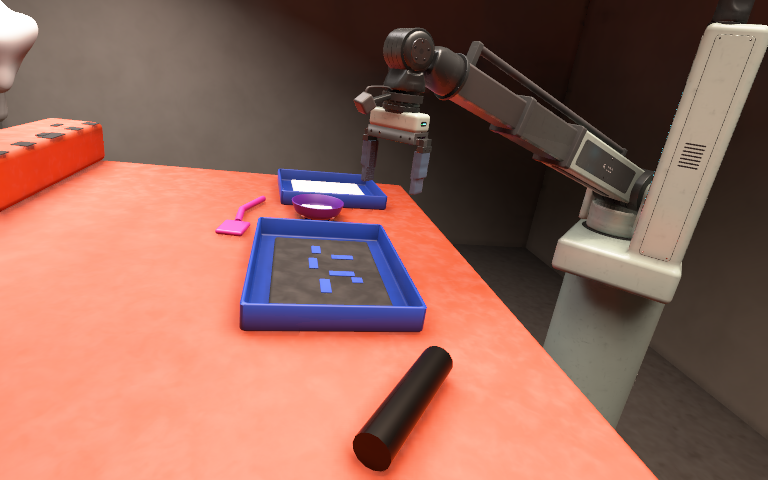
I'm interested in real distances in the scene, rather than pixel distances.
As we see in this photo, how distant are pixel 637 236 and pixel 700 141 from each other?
0.784ft

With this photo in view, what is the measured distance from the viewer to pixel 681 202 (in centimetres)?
98.1

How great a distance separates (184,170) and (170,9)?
1.551 meters

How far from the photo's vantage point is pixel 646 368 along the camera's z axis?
7.298 feet

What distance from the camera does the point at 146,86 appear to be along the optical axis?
2768 mm

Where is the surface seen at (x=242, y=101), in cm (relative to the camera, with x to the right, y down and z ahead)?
(-92.8, -90.9, 290.4)

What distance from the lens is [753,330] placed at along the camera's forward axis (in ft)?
6.272

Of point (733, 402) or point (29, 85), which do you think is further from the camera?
point (29, 85)

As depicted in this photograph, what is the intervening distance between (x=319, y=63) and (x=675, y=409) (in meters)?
2.731

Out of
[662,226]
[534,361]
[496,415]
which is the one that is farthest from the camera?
[662,226]

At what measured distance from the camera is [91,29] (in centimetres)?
260.7

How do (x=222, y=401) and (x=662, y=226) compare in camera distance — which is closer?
(x=222, y=401)

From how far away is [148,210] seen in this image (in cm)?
123.9

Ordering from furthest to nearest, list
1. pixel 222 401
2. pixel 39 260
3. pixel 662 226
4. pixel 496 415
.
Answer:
pixel 662 226, pixel 39 260, pixel 496 415, pixel 222 401

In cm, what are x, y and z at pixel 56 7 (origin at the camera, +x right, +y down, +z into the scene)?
(-187.7, -133.3, 253.7)

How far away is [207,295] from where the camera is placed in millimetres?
852

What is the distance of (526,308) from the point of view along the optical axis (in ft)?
8.774

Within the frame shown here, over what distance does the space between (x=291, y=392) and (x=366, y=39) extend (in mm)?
2746

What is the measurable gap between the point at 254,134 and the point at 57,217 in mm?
1996

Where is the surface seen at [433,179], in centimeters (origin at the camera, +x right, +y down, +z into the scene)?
(37.5, -45.9, 335.6)

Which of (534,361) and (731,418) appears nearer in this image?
(534,361)

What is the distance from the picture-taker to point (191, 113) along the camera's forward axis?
2873 mm

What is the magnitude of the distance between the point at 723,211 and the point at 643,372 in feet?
2.799
